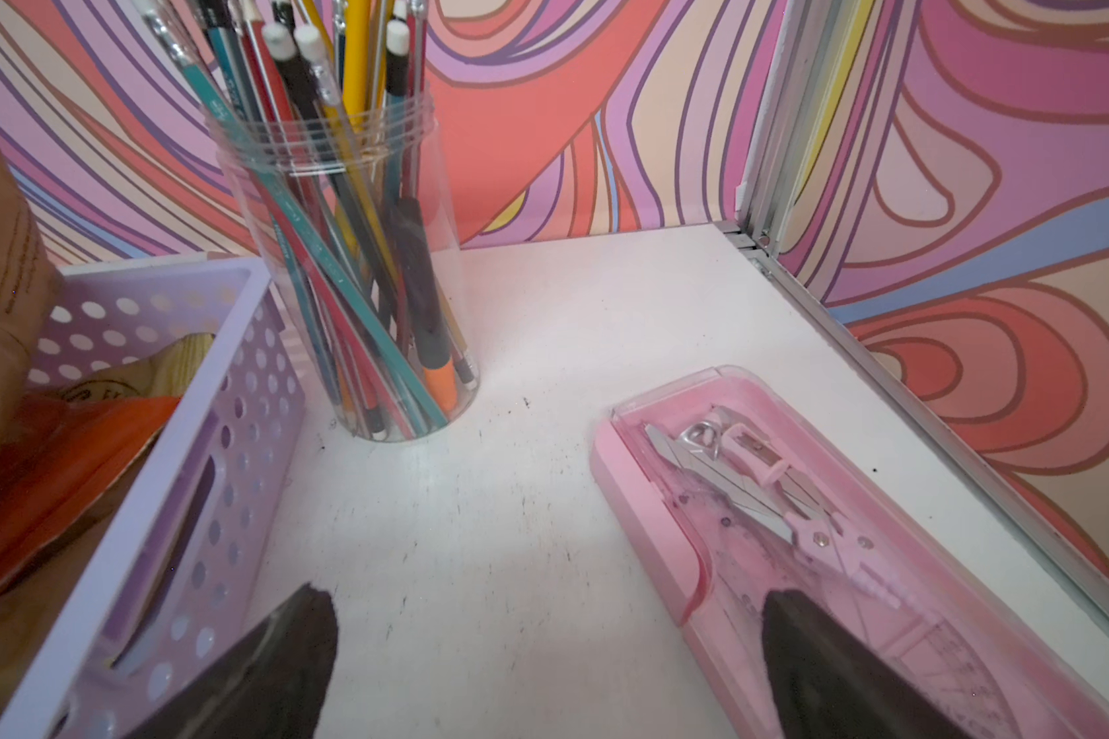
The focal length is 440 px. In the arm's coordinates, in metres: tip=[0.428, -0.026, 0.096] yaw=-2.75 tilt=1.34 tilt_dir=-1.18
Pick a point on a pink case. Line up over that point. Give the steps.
Pink case: pixel (897, 590)
Spot straight below the gripper: (559, 733)
Offset right in the picture ≈ 0.130 m
Offset up in the picture ≈ 0.040 m
Picture right, in the arm's axes = (cos(yaw), sin(yaw)) = (cos(-2.75), sin(-2.75)) = (-0.924, -0.382)
Picture up, in the arm's axes = (-sin(yaw), cos(yaw)) = (0.382, -0.924)
Move = offset right × picture right + offset up × picture up = 0.130 × (-0.924, -0.382) + 0.040 × (0.382, -0.924) = (-0.105, -0.087) m
Target = tip + move = (0.428, -0.026) + (-0.105, -0.087) = (0.323, -0.113) m
Distance to move = √((-0.105)² + (-0.087)²) = 0.136 m
Lined up already (within 0.02 m)? 0.136 ≥ 0.02, so no
